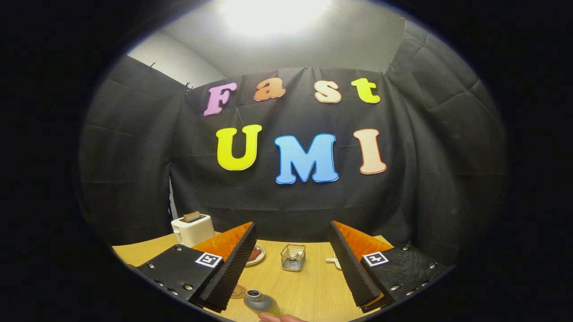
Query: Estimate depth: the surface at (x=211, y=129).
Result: 34.7 in
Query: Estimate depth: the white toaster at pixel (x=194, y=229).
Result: 18.7 in
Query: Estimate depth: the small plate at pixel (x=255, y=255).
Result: 19.8 in
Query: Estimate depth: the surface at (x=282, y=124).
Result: 32.4 in
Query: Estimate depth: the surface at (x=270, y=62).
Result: 65.0 in
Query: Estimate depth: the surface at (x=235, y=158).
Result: 32.2 in
